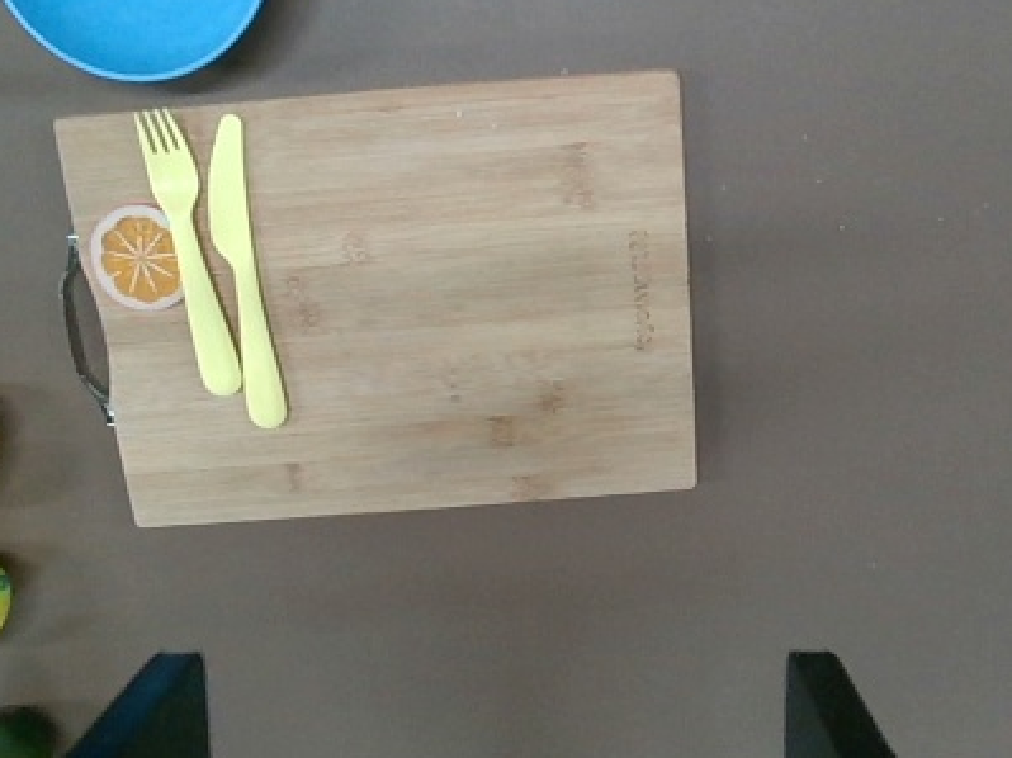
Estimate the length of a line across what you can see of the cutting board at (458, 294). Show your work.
True size ≈ 32.2 cm
Edges: (101, 319), (686, 279)
Size in the image = √((686 − 101)² + (319 − 279)²) = 586 px
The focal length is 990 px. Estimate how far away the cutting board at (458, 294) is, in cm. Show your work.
Distance from the camera = focal length × true size / size in the image = 990 × 32.2 / 586 = 54.4 cm
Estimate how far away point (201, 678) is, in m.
0.15
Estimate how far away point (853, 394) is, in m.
0.57
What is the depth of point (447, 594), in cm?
59.7
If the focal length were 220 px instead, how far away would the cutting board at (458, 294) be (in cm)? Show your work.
Distance from the camera = focal length × true size / size in the image = 220 × 32.2 / 586 = 12.1 cm
